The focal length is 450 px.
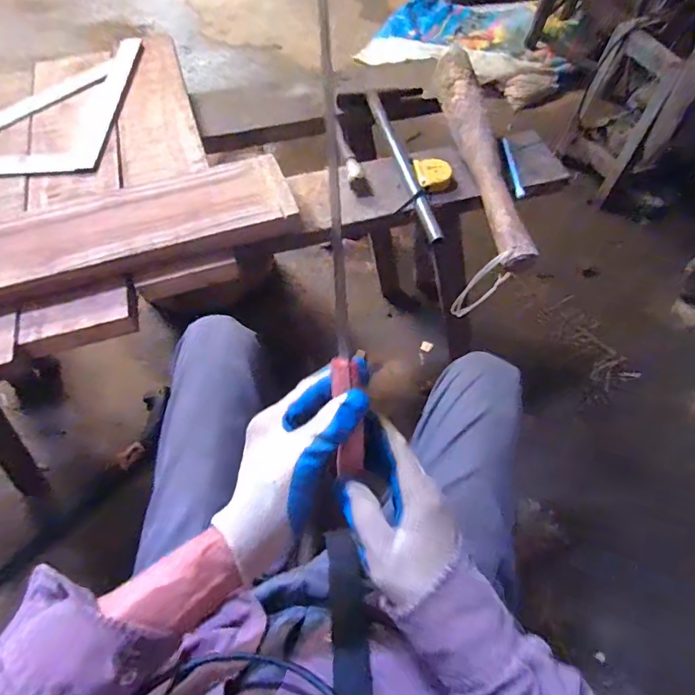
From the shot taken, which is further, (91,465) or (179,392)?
(91,465)

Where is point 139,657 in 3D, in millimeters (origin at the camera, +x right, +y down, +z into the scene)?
(-135, 200, 292)

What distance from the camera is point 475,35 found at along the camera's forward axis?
1.803 meters

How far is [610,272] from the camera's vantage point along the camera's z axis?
4.478 ft

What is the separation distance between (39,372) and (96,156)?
23.70 inches

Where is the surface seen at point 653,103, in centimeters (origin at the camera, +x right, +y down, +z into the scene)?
(74.7, -59.6, 110.2)

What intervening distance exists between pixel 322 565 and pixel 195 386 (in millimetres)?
236

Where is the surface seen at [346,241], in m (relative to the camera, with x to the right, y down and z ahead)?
(-0.003, -0.302, 1.287)

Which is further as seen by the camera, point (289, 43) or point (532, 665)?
point (289, 43)

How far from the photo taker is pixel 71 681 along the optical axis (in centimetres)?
27.4

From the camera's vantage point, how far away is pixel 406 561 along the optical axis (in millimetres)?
318

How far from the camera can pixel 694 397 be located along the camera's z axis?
42.14 inches

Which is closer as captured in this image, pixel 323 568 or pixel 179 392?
pixel 323 568

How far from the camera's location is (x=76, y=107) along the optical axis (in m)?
0.804

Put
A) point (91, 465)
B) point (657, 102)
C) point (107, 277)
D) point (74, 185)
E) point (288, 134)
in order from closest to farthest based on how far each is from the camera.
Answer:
point (107, 277)
point (74, 185)
point (288, 134)
point (91, 465)
point (657, 102)

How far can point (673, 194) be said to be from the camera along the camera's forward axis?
3.928ft

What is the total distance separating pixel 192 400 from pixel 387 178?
0.469 m

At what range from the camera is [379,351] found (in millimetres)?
1123

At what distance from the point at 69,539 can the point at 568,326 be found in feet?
4.191

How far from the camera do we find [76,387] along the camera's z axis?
1.110 m

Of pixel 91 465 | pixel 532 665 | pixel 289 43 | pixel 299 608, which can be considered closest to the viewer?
pixel 532 665

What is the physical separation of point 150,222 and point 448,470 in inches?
19.88

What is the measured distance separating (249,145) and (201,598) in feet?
2.605
